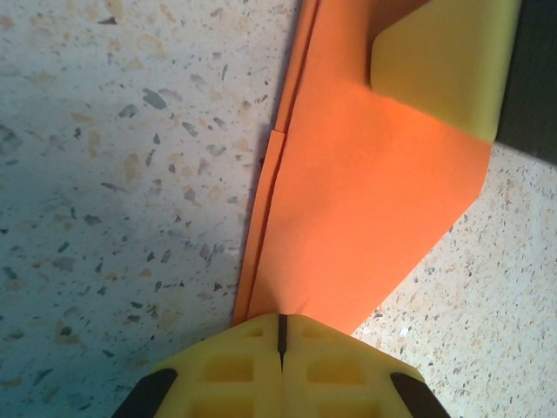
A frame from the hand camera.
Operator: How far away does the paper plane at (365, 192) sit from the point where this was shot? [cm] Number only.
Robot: 10.5
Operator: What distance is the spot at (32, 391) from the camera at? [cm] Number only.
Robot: 6.7
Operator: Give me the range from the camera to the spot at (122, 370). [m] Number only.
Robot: 0.076
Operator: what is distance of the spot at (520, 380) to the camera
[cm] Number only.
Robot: 18.4
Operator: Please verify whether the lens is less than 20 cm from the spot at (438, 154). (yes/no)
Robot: Yes.
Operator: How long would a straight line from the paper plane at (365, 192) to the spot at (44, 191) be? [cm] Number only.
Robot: 8.3
